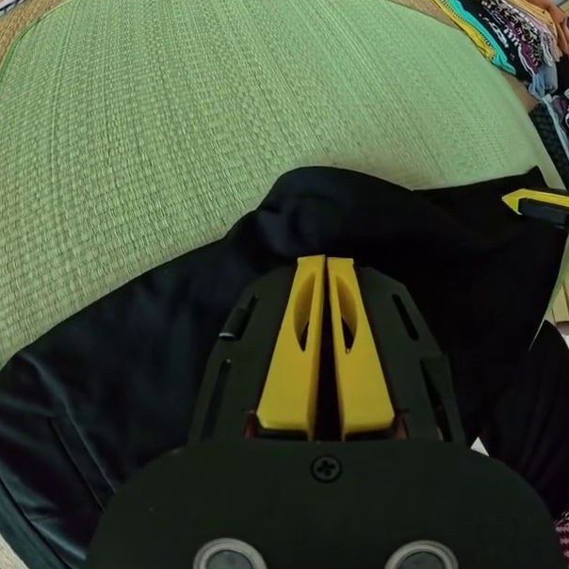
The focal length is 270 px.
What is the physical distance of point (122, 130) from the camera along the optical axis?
0.537 feet

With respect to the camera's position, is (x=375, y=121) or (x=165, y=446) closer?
(x=165, y=446)

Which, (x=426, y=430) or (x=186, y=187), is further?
(x=186, y=187)

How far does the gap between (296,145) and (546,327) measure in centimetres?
41.1

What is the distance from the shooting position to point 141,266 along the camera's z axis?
0.159m

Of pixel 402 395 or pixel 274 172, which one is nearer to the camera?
pixel 402 395

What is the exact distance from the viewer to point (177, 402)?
0.147m

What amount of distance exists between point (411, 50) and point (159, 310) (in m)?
0.497

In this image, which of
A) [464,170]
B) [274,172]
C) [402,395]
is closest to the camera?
[402,395]

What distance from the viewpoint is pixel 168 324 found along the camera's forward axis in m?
0.151

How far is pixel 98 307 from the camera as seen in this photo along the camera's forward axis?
144 mm

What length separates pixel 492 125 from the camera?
1.072 feet

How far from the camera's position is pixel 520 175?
1.055 ft

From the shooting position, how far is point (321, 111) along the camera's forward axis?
0.215 m

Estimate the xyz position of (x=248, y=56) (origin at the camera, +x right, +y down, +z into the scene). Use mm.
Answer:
(-45, -223, 202)

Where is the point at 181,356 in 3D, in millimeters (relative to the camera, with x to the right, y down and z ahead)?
(-62, 43, 150)

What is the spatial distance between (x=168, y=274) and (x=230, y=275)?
39mm

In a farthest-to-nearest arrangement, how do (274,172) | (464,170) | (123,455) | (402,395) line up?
(464,170), (274,172), (123,455), (402,395)

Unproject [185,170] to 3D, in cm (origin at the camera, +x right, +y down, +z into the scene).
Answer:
(-7.4, -8.0, 17.4)

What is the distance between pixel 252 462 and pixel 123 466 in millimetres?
151

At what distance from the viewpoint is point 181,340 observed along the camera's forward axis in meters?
0.151

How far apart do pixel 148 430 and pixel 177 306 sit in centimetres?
8.0

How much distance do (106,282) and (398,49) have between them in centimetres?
46.9
